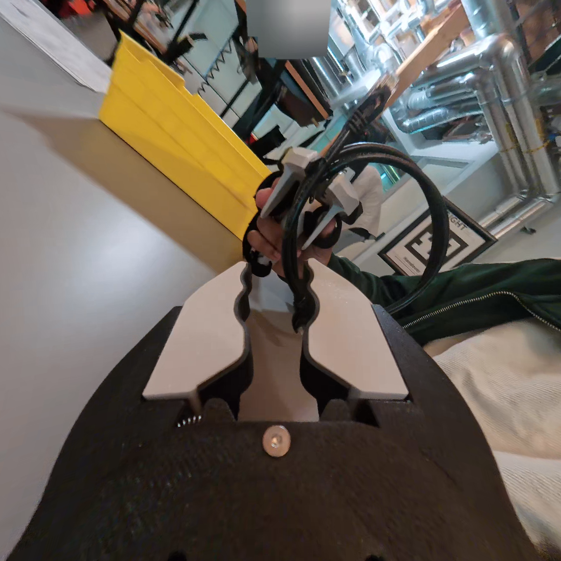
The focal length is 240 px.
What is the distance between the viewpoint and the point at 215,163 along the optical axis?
337 millimetres

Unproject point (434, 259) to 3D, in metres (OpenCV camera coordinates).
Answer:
(0.101, -0.014, 0.155)

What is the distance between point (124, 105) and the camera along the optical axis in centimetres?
30.3

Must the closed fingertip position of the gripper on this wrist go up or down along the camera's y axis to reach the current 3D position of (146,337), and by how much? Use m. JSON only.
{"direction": "down", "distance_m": 0.029}

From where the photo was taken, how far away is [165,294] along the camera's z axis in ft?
0.641

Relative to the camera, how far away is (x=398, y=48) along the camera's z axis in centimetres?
310.9

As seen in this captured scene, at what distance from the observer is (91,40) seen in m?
2.148

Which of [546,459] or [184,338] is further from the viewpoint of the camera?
[546,459]

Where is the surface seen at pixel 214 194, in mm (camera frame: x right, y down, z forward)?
(-103, -133, 363)

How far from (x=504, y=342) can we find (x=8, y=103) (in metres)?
0.566

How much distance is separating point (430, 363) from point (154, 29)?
4809mm

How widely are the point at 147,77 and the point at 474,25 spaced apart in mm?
2995

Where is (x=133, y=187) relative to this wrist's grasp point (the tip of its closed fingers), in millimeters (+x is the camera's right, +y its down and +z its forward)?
(-167, -97, 125)

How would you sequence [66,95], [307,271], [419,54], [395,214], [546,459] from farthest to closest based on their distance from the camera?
[395,214] → [419,54] → [66,95] → [546,459] → [307,271]

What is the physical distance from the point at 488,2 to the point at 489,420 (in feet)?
9.936

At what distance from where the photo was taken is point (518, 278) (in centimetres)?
32.3

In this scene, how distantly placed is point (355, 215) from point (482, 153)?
12.065 feet

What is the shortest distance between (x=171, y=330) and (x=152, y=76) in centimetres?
35.2

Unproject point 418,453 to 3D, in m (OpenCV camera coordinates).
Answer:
(0.030, 0.038, 0.051)

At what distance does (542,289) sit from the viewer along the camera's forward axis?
0.961 ft

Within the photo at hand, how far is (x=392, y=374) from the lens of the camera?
0.067 meters

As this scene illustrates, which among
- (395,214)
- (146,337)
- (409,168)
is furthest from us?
(395,214)

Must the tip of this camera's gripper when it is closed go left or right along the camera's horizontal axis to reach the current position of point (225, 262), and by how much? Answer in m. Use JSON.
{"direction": "left", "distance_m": 0.071}

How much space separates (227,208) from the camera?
0.375 metres

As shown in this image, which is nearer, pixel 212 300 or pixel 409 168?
pixel 212 300

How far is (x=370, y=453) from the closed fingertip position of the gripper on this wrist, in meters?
0.108

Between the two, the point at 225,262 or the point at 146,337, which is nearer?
the point at 146,337
